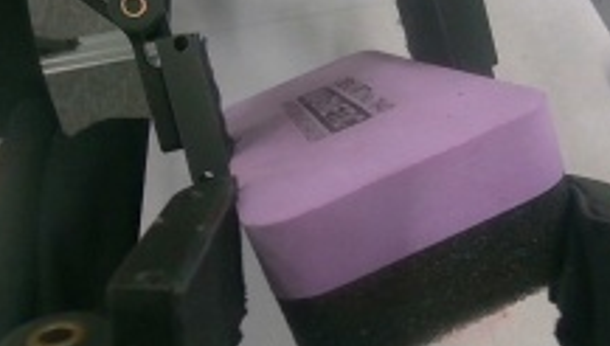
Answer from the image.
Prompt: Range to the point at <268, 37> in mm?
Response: Approx. 268 millimetres.

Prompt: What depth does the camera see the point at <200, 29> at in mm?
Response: Approx. 279 millimetres.

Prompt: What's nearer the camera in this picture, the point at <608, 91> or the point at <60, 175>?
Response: The point at <608, 91>.

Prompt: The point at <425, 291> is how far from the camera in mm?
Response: Approx. 83 millimetres.

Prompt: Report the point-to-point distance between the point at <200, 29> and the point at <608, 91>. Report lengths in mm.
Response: Approx. 173 millimetres.

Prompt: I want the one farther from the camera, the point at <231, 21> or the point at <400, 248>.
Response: The point at <231, 21>.

